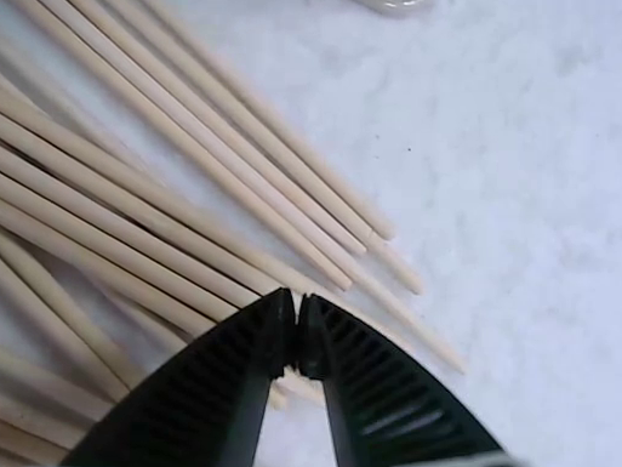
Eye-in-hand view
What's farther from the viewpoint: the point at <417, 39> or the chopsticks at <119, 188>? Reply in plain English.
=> The point at <417, 39> is further.
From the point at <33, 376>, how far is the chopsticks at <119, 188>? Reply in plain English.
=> About 5.4 cm, straight-line.
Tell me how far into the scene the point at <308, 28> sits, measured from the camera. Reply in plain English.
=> About 19.7 cm from the camera.
